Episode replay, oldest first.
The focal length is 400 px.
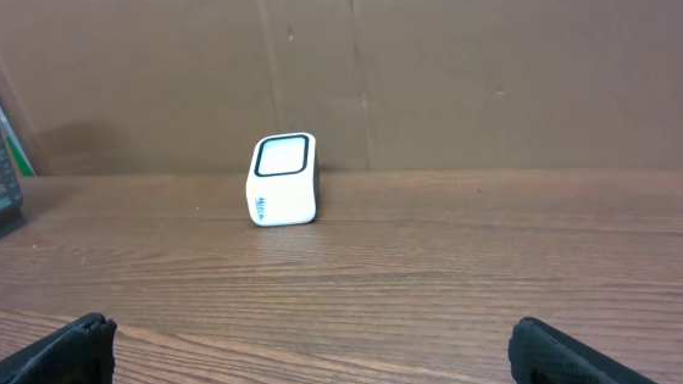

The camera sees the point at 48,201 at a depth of 719 millimetres.
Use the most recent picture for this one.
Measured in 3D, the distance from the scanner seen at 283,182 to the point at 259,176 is 39 millimetres.
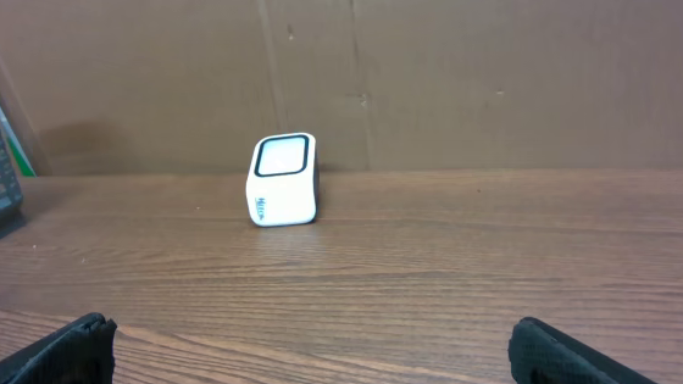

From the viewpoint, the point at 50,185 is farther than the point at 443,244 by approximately 365 millimetres.
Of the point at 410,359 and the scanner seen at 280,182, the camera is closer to the point at 410,359.
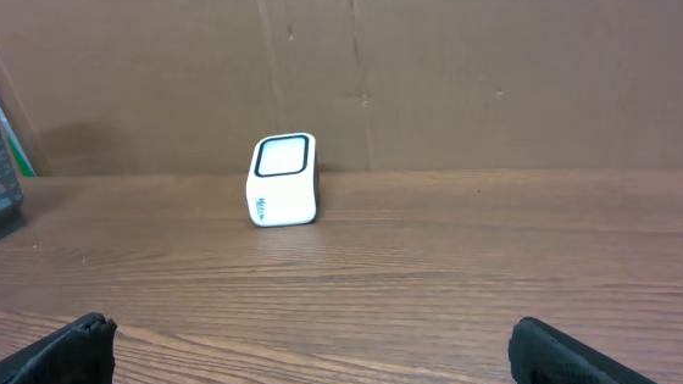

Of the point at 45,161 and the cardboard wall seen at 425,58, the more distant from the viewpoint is the point at 45,161.
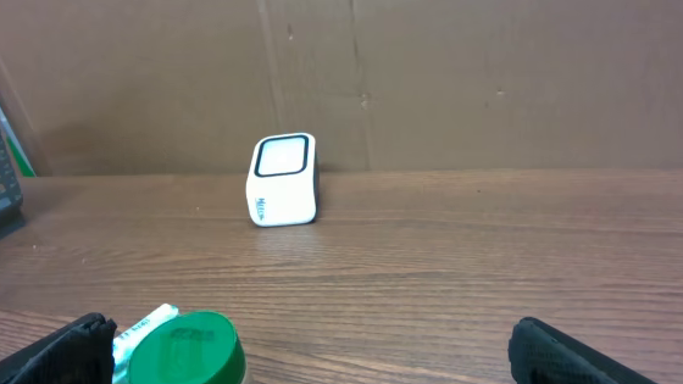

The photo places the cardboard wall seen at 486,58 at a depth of 536 millimetres.
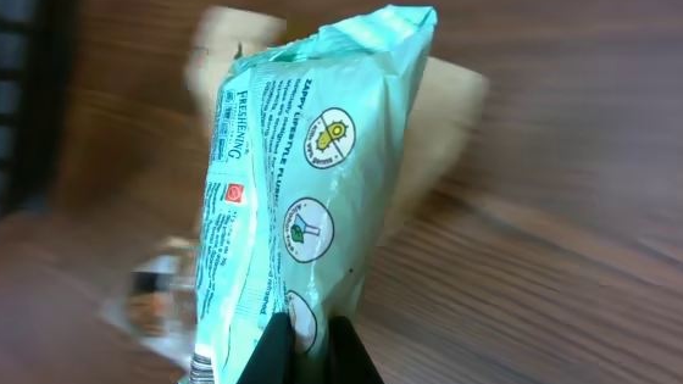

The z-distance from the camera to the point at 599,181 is 170 millimetres.
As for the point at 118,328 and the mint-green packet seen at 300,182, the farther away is the point at 118,328.
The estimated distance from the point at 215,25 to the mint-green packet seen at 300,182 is 180 millimetres.
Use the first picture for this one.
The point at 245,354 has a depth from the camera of 333 millimetres.
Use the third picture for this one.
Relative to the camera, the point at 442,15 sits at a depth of 529 millimetres.
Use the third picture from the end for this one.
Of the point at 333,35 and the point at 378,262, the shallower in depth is the point at 378,262.
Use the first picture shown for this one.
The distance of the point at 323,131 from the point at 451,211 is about 254 millimetres.
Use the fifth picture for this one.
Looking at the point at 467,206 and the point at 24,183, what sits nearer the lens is the point at 467,206.
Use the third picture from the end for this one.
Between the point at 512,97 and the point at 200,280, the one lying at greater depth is the point at 512,97.
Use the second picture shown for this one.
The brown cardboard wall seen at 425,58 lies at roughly 558 millimetres from the camera.
